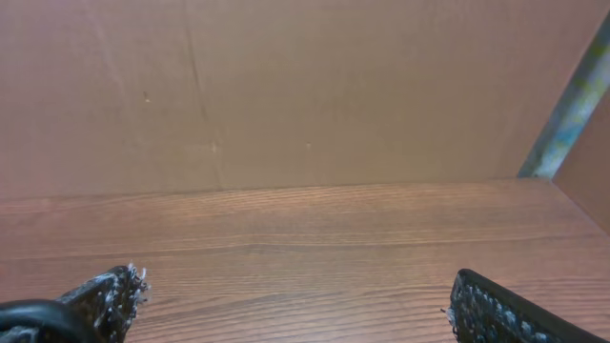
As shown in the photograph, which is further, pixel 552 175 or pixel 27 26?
pixel 552 175

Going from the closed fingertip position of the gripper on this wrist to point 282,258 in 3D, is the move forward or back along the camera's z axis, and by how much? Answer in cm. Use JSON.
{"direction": "forward", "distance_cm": 44.3}

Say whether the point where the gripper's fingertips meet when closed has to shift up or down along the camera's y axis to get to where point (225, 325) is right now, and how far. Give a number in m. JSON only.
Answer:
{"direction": "down", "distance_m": 0.192}

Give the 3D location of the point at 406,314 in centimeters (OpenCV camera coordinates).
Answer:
(15.3, 21.3, 45.2)

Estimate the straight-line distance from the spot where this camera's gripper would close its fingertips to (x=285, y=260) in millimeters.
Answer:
458

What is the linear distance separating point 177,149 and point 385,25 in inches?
17.71

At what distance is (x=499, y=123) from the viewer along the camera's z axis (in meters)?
0.61

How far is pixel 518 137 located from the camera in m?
0.63

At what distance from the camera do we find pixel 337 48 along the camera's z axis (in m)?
0.52

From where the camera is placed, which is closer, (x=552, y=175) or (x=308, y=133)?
(x=308, y=133)

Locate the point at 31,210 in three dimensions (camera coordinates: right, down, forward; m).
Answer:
(-0.582, 0.086, 0.659)

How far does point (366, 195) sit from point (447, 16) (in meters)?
0.36

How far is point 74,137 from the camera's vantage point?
0.60 m

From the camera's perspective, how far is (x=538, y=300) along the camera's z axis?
461mm

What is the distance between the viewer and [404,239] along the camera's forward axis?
56.2 centimetres

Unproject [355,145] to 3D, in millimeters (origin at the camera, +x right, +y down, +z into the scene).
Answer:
(109, -51, 632)

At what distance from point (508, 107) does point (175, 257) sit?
0.68 meters

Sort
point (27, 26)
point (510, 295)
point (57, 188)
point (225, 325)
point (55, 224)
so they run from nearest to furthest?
point (510, 295)
point (225, 325)
point (27, 26)
point (55, 224)
point (57, 188)

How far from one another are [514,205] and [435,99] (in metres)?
0.27

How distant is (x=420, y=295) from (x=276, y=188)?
1.163ft

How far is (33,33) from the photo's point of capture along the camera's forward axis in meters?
0.49

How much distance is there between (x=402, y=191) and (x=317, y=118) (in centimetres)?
24.5

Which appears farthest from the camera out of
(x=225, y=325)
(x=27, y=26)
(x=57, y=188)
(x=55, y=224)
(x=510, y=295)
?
(x=57, y=188)

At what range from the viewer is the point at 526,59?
0.54 meters

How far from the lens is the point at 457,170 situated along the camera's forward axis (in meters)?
0.68

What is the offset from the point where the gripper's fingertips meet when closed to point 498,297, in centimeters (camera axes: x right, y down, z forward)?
(4.8, -0.4, -2.0)

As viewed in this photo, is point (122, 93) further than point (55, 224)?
No
